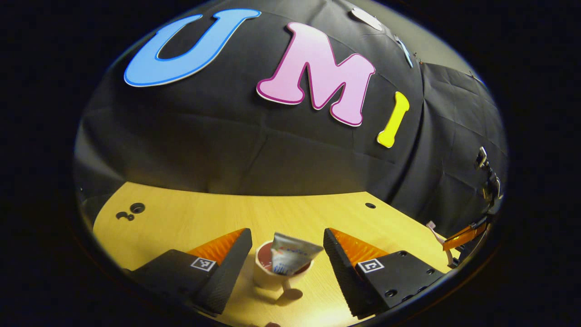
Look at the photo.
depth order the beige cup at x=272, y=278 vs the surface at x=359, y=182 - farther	The surface at x=359, y=182.
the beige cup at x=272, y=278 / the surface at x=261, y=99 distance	0.364 metres.
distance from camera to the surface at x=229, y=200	0.385 metres.
